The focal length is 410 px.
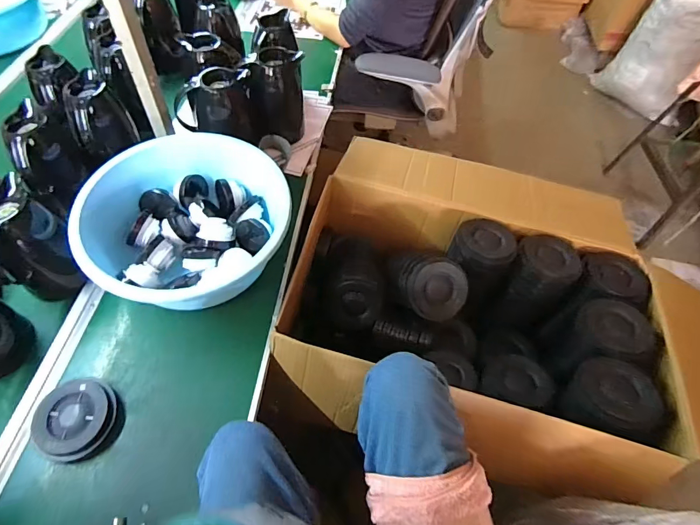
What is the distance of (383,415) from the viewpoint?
0.548 meters

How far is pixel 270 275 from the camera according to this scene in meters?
0.768

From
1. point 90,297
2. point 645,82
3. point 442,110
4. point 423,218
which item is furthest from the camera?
point 645,82

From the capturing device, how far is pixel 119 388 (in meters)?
0.638

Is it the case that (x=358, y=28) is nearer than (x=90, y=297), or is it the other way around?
(x=90, y=297)

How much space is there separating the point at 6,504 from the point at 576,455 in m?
0.860

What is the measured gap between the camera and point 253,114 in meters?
0.876

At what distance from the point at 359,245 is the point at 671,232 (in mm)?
1541

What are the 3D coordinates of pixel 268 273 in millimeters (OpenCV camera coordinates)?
(-156, 20, 768)

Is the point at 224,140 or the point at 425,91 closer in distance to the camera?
the point at 224,140

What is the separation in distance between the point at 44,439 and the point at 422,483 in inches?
21.72

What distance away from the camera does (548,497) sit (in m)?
0.721

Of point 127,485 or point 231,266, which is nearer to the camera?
point 127,485

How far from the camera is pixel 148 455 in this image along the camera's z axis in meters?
0.597

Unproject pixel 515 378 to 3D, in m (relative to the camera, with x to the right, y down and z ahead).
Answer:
(0.314, 0.222, 0.823)

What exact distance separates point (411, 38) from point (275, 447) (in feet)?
4.156

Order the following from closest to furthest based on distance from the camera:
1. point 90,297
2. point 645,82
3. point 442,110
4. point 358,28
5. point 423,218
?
1. point 90,297
2. point 423,218
3. point 358,28
4. point 442,110
5. point 645,82

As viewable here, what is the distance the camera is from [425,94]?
4.463ft

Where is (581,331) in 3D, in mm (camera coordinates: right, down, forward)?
(432, 131, 820)

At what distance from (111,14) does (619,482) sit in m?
1.115

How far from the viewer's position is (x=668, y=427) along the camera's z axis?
28.64 inches

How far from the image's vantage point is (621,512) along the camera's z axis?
65.1cm

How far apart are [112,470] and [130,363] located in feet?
0.540
